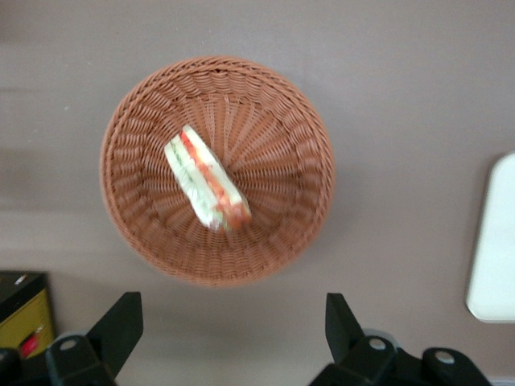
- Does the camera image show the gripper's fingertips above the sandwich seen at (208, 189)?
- no
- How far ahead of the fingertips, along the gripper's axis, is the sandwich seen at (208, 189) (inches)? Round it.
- ~7 inches
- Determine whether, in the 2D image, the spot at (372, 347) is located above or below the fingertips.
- below
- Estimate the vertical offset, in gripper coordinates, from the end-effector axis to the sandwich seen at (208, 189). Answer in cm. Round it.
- 3 centimeters up
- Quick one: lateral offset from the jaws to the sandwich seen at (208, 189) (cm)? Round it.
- 4 centimeters to the left
